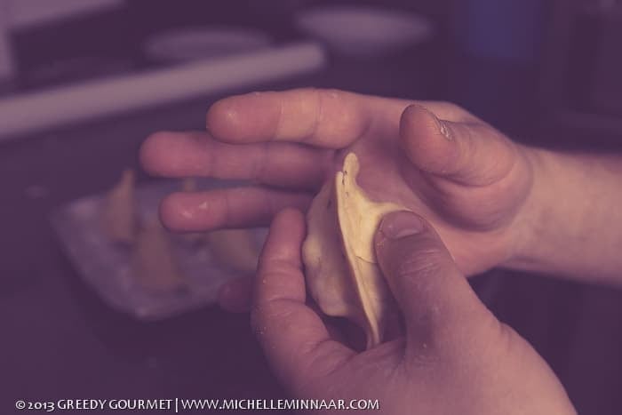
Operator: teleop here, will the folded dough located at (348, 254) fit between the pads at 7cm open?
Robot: yes
